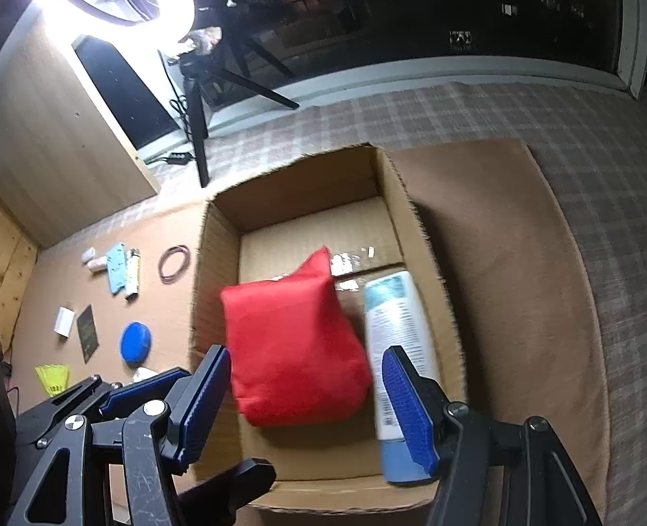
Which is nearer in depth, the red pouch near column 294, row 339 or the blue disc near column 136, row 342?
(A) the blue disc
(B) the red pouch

(B)

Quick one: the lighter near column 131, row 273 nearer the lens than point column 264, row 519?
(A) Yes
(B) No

(B)

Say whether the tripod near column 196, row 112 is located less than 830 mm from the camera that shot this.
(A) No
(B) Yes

(B)

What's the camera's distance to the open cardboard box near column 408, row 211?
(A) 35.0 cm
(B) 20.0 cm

(B)

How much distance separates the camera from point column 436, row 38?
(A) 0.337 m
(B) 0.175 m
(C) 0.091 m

(A)

